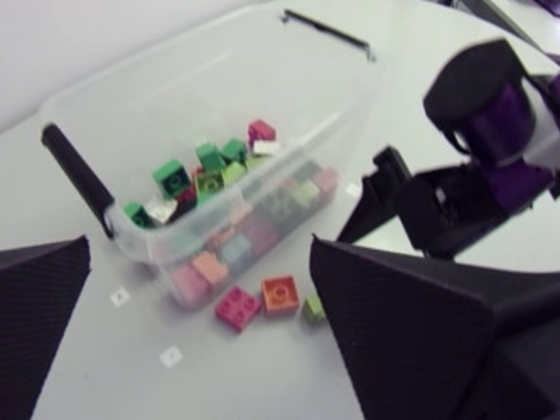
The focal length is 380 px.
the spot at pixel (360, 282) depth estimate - 0.087 m.
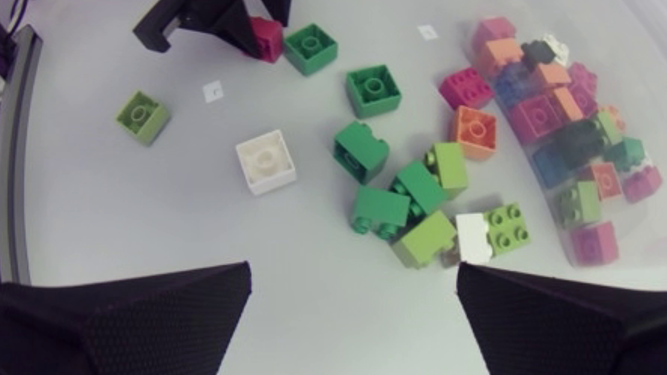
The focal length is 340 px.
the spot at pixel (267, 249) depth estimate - 0.221 m.
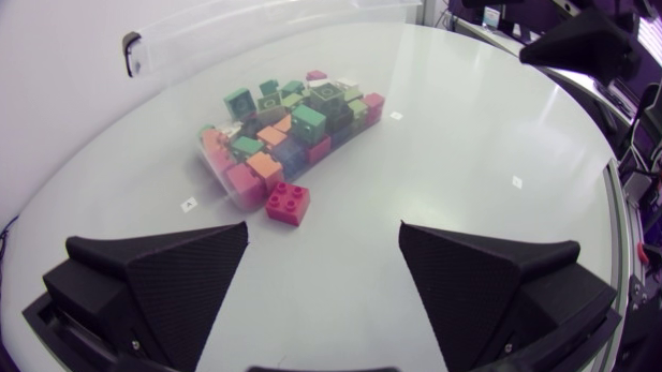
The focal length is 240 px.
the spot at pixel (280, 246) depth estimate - 0.209 m.
